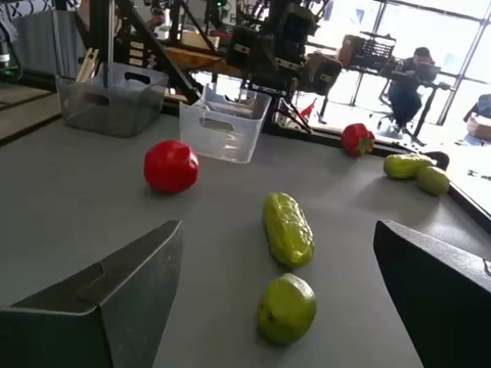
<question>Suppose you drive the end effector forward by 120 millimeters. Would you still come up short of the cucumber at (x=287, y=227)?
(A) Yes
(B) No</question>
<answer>(A)</answer>
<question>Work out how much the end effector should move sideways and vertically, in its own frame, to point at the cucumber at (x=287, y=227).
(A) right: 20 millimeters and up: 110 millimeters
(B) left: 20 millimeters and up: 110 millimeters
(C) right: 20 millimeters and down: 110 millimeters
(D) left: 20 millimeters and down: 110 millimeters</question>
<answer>(C)</answer>
